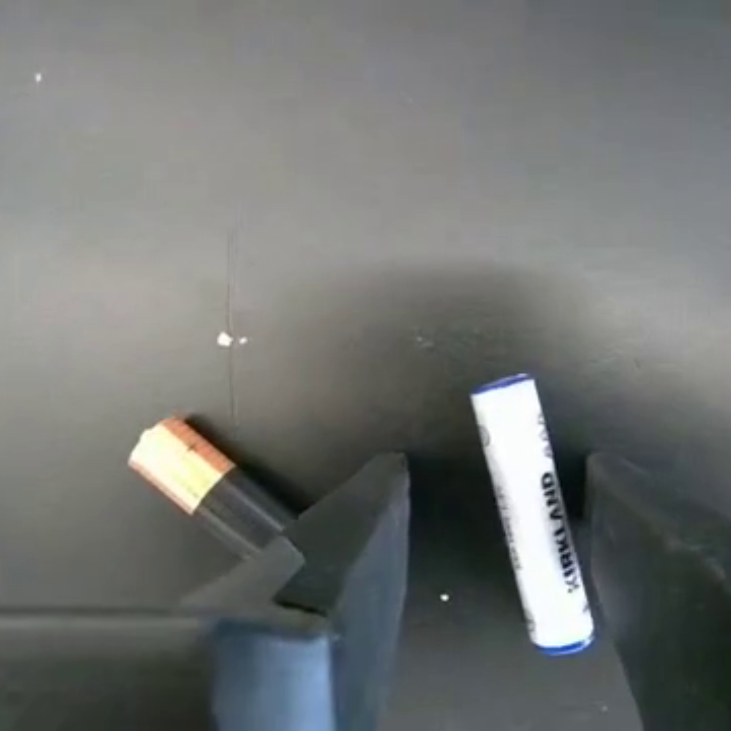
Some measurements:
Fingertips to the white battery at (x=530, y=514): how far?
0.8 centimetres
